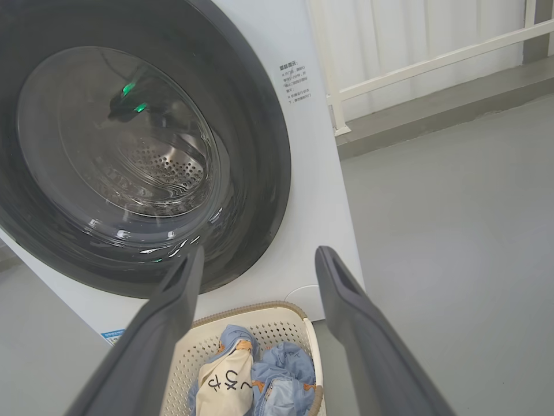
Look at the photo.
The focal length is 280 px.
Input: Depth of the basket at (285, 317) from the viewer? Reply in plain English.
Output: Roughly 51.9 cm.
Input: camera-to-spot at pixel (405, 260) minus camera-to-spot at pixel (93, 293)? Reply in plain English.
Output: The gap is 18.2 cm.
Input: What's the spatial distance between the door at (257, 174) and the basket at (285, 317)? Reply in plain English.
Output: That's roughly 28.9 cm.
